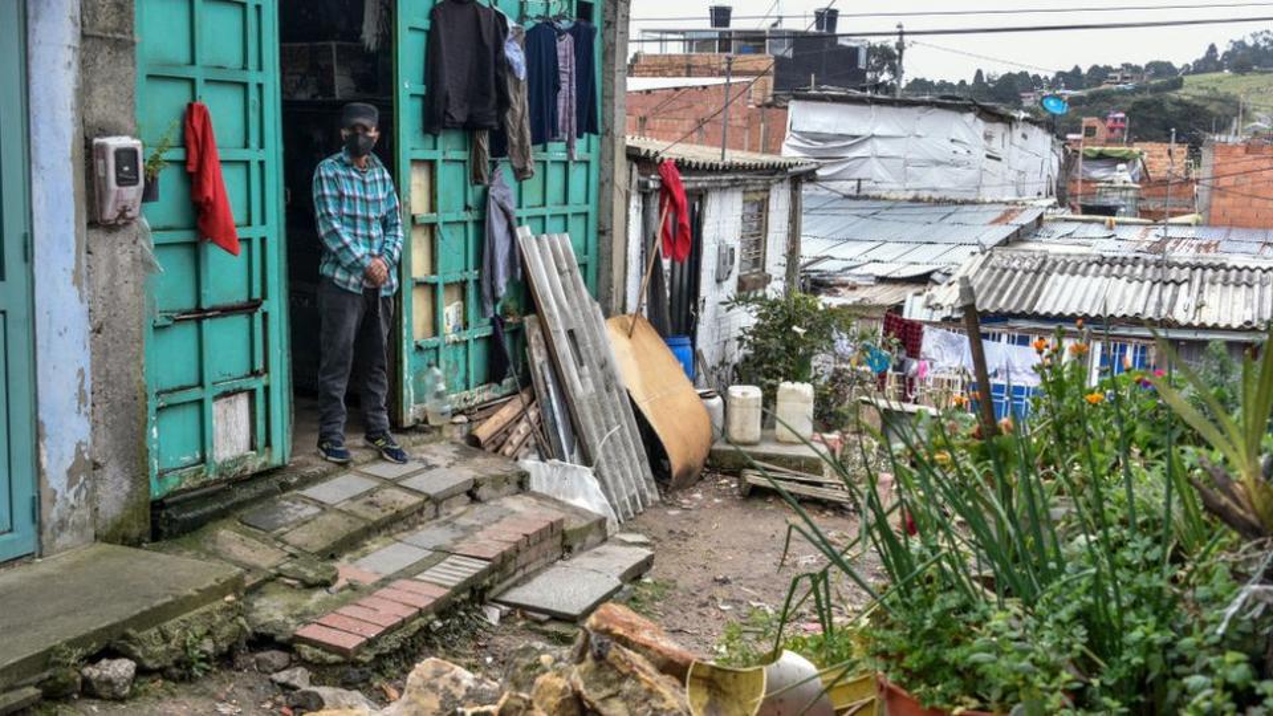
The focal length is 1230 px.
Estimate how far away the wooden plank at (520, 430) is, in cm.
910.2
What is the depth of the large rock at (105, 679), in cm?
483.2
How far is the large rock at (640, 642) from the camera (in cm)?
382.4
